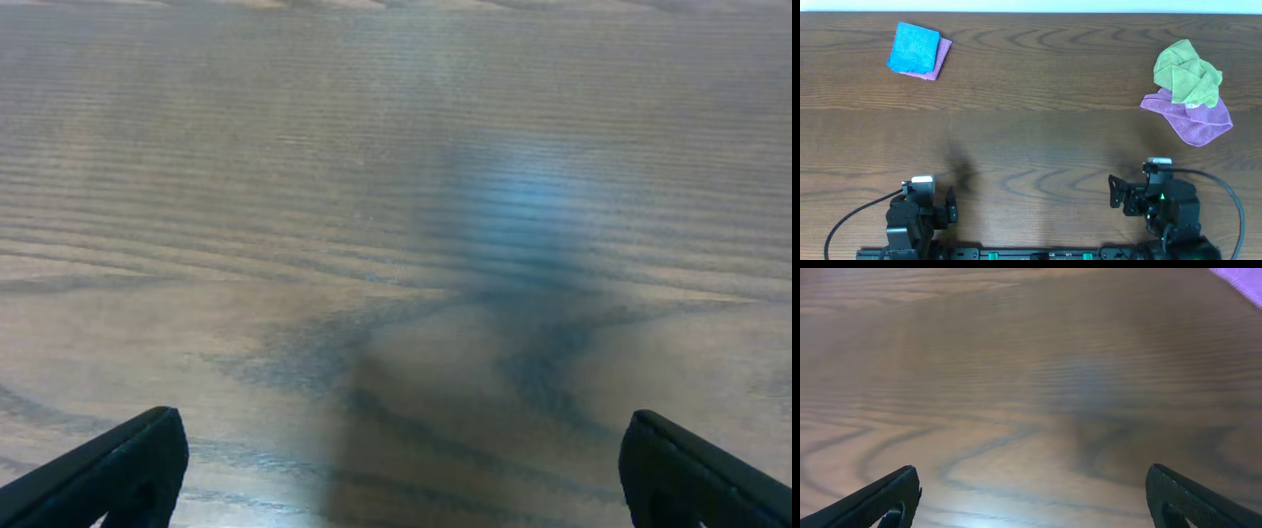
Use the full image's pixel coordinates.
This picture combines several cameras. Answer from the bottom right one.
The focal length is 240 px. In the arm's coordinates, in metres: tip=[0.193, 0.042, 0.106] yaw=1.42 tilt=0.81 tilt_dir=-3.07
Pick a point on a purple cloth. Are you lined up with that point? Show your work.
Purple cloth: at (1241, 281)
Spot straight below the gripper: (1059, 484)
Error right in the picture ≈ 0.180 m
Error up in the picture ≈ 0.184 m
Picture right, in the arm's axes = (cos(yaw), sin(yaw)) = (cos(1.42), sin(1.42)) = (0.150, 0.989)
Picture up, in the arm's axes = (-sin(yaw), cos(yaw)) = (-0.989, 0.150)
Move = error right × picture right + error up × picture up = 0.180 × (0.150, 0.989) + 0.184 × (-0.989, 0.150) = (-0.155, 0.206) m
Goal = tip + move = (0.193, 0.042) + (-0.155, 0.206) = (0.038, 0.248) m
Length of the move = √((-0.155)² + 0.206²) = 0.258 m
Lined up (within 0.02 m)? 0.258 ≥ 0.02, so no
